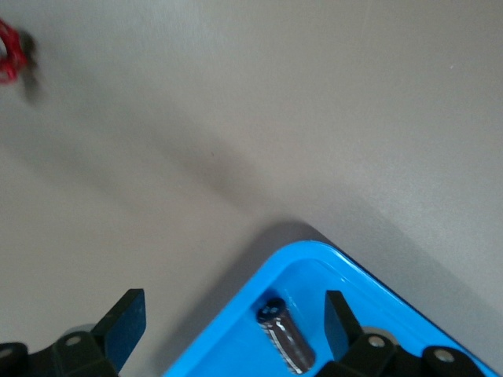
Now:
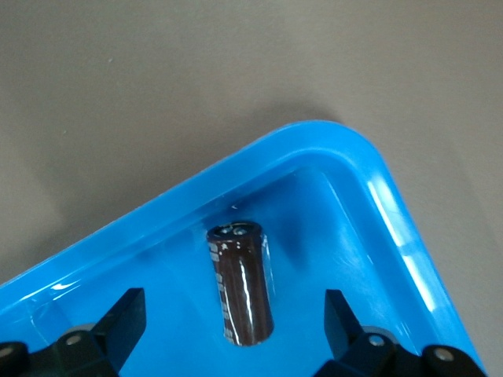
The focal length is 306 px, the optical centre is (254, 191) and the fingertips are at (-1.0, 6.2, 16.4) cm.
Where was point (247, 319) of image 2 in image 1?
[298, 358]
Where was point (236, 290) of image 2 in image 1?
[285, 344]
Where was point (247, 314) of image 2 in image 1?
[297, 355]
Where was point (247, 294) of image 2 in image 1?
[292, 344]
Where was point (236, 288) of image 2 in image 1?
[285, 343]
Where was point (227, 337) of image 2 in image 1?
[290, 372]
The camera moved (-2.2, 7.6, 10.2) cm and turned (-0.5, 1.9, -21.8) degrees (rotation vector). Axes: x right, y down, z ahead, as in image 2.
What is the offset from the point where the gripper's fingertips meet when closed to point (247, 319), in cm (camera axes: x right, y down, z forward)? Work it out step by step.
Same point in image 1: (298, 358)
Lens distortion: small, but the shift is too small to rely on once the turn is undone
Estimated depth ~ 15.8 cm
Right of the camera = (x - centre x) * depth / focal length = (247 - 254) * 15.8 / 306 = -0.4 cm
Down from the camera = (y - centre y) * depth / focal length = (319 - 191) * 15.8 / 306 = 6.6 cm
From the fingertips = (right, down, depth) - fingertips = (-0.4, 6.6, 15.8) - (-1.0, 6.2, 16.4) = (0.6, 0.4, -0.6) cm
Would closing now pinch that exact spot? yes
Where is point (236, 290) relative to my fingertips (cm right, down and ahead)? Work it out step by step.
Same point in image 1: (285, 344)
Lens distortion: too large to triangulate
Estimated depth ~ 15.4 cm
Right of the camera = (x - centre x) * depth / focal length = (236 - 254) * 15.4 / 306 = -0.9 cm
Down from the camera = (y - centre y) * depth / focal length = (290 - 191) * 15.4 / 306 = 5.0 cm
From the fingertips = (right, down, depth) - fingertips = (-0.9, 5.0, 15.4) - (-1.0, 6.2, 16.4) = (0.1, -1.2, -1.0) cm
Would closing now pinch that exact spot? maybe
